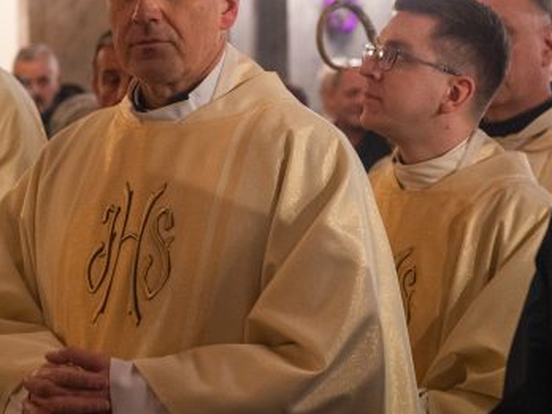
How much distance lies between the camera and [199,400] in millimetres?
3443

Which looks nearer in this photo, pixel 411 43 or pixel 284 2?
pixel 411 43

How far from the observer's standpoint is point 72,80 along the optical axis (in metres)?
9.85

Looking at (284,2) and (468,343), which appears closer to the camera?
(468,343)

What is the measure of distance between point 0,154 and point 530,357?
2.54 meters

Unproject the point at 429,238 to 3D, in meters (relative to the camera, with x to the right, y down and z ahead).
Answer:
(0.36, 0.07, 4.27)

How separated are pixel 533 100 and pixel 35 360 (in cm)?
217

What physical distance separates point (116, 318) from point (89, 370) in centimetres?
25

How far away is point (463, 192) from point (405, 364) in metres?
0.80

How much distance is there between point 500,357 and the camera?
3911 mm

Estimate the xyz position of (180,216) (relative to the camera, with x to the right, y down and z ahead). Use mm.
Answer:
(-199, 20, 3739)

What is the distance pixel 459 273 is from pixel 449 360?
10.1 inches

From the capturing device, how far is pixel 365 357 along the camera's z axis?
3526 mm

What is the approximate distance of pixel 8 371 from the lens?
3.66m

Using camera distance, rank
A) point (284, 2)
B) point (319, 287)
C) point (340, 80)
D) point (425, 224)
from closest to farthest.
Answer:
point (319, 287) → point (425, 224) → point (340, 80) → point (284, 2)

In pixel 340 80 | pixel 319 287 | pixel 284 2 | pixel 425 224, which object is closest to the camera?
pixel 319 287

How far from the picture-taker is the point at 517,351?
2948 mm

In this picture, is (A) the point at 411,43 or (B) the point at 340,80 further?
(B) the point at 340,80

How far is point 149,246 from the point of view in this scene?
12.3 ft

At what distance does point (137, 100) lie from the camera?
155 inches

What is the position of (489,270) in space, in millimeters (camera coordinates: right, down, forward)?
(491, 146, 4169)

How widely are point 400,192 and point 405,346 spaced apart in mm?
885

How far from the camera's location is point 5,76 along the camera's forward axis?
5.31m
